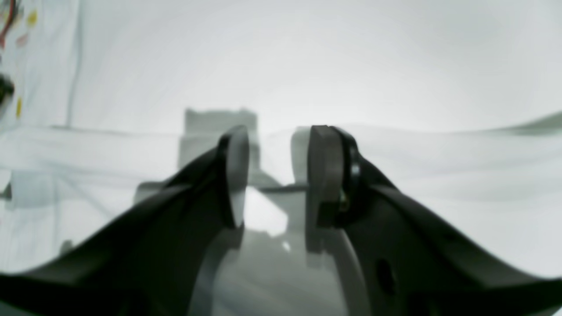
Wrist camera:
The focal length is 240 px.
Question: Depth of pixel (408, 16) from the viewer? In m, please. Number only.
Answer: 0.134

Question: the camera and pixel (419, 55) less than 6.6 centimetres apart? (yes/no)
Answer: no

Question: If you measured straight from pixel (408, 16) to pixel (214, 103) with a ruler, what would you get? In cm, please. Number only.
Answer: 12.0

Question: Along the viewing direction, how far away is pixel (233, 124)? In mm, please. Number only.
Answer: 131

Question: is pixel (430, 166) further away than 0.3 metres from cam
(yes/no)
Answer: no

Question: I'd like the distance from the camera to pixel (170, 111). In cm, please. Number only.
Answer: 13.6

